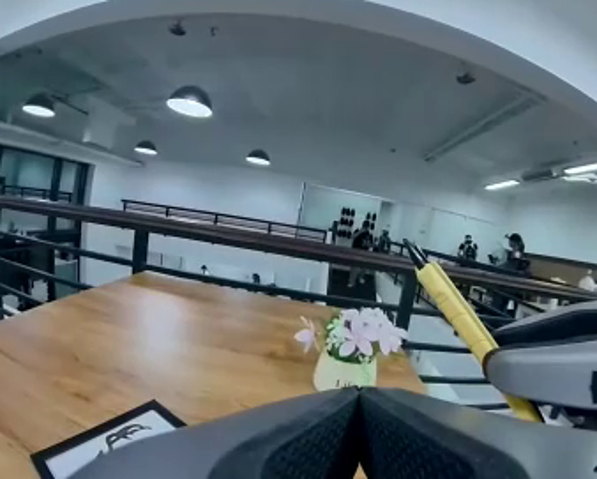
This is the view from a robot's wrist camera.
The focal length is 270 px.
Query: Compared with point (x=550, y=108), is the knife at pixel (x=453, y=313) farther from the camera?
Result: No.
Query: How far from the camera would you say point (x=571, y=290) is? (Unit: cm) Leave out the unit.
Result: 107.4
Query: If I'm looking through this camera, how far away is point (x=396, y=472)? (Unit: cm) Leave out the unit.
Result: 6.6
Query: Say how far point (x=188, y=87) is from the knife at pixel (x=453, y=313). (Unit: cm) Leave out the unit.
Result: 340.5
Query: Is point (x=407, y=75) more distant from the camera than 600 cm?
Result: No.
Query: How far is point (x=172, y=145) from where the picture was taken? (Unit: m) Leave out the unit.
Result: 5.666
